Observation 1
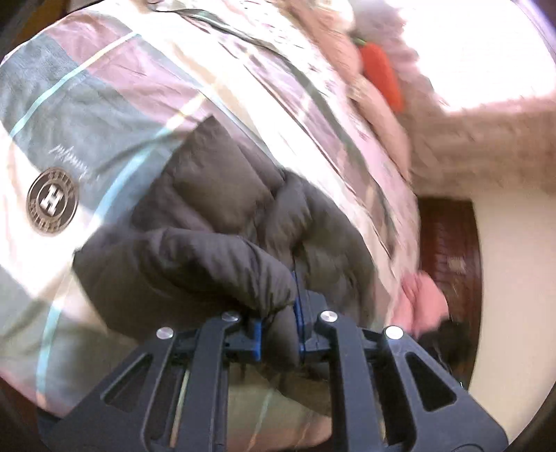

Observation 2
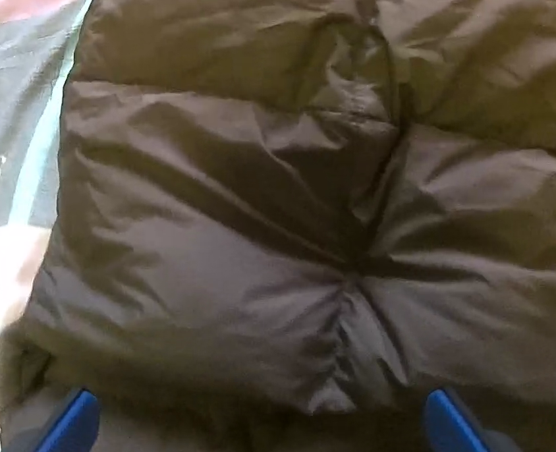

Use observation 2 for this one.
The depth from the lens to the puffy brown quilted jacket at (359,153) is 14.4 cm.
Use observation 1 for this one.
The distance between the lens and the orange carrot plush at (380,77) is 91.3 cm.
